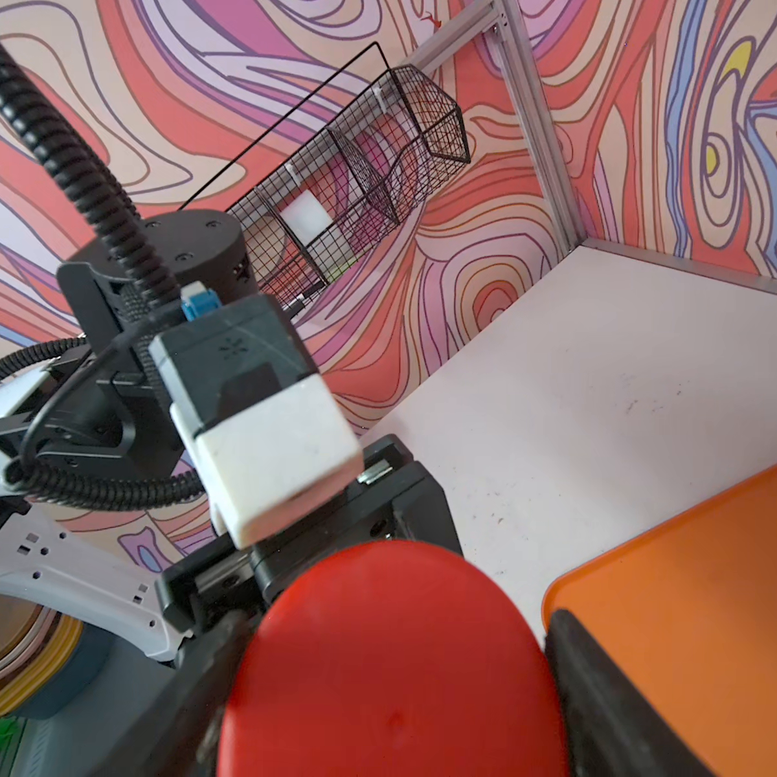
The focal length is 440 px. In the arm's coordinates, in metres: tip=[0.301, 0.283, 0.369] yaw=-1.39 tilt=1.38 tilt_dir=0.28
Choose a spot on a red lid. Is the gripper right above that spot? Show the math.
Red lid: pixel (395, 675)
Where the gripper would land: (405, 635)
Gap right in the image ≈ 0.005 m (measured in the arm's xy plane; from this camera angle, the point appears left of the landing spot)
Gap up in the image ≈ -0.012 m
Image right, in the arm's axes = (cos(yaw), sin(yaw)) = (cos(-1.39), sin(-1.39)) = (0.180, -0.984)
Image up, in the arm's axes = (-sin(yaw), cos(yaw)) = (0.984, 0.180)
Move = gap right × image right + gap up × image up = 0.005 × (0.180, -0.984) + (-0.012) × (0.984, 0.180) = (-0.011, -0.007) m
Target = tip + move = (0.301, 0.283) + (-0.011, -0.007) = (0.290, 0.276) m
Length of the move = √((-0.011)² + (-0.007)²) = 0.013 m
Lined up (within 0.02 m)? 0.013 < 0.02, so yes
